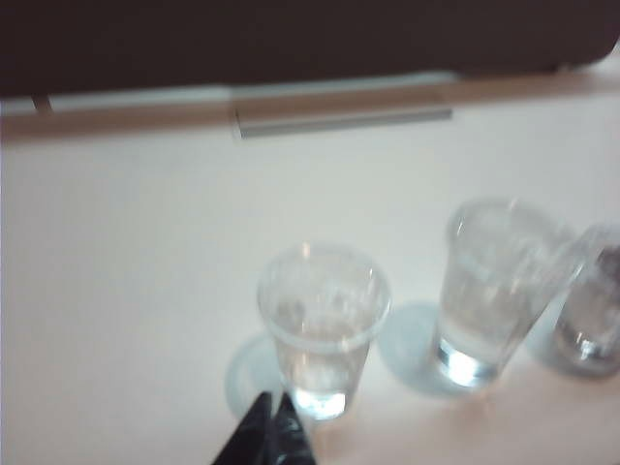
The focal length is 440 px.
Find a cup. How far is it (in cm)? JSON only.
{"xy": [324, 293], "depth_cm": 31.5}
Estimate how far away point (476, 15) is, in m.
0.799
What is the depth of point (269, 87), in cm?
83.5
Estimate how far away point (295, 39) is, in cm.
75.9
